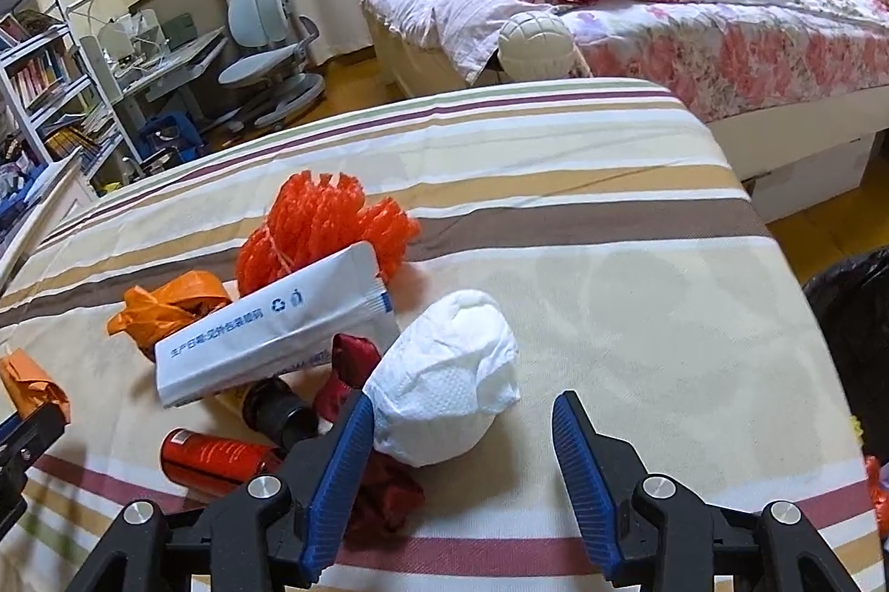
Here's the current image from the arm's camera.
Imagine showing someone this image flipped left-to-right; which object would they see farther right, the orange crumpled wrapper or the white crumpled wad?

the orange crumpled wrapper

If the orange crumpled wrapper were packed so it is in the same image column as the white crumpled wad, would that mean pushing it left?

no

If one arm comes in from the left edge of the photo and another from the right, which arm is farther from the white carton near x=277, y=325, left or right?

right

